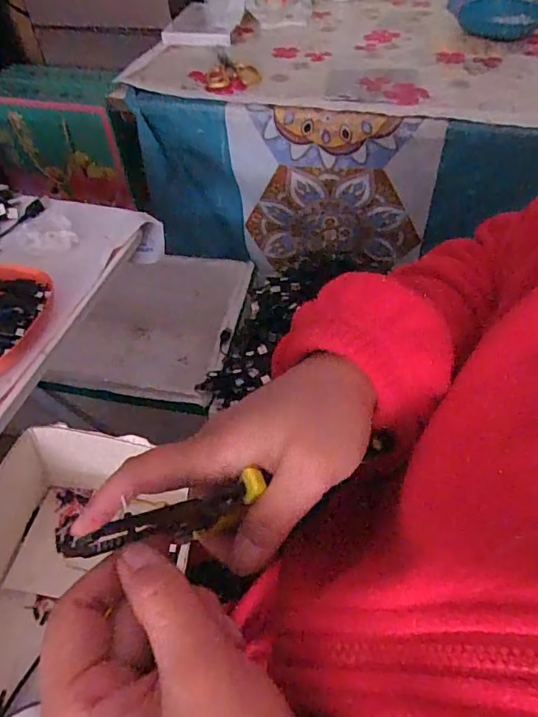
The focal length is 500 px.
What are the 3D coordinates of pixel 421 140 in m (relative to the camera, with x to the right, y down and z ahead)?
(0.213, -0.304, 0.696)

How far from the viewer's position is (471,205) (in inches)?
30.76

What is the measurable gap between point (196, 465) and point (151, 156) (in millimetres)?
753

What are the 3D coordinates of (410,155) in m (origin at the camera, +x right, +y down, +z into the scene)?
(0.204, -0.294, 0.723)

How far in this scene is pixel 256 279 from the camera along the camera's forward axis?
3.272 ft

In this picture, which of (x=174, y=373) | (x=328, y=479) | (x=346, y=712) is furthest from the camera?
(x=174, y=373)

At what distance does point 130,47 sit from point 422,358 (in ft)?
3.353

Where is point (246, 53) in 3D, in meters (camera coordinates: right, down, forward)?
(-0.041, -0.554, 0.904)

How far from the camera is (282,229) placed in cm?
89.8

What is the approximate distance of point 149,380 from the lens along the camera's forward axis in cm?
112.7

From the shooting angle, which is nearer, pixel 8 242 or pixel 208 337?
pixel 8 242

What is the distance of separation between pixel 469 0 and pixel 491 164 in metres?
0.439

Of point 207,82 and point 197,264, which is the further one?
point 197,264

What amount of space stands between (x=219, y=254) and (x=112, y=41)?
0.476 m

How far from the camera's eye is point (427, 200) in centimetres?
79.0

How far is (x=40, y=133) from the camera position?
98.0 cm

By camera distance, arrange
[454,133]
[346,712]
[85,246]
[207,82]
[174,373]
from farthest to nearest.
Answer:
[174,373], [207,82], [454,133], [85,246], [346,712]

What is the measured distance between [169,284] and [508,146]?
660 millimetres

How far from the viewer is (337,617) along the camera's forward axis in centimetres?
20.0

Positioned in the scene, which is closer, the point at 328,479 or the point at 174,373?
the point at 328,479

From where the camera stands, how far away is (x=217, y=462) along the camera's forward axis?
0.227 m

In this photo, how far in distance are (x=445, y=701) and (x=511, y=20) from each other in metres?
1.030

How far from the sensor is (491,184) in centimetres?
74.2
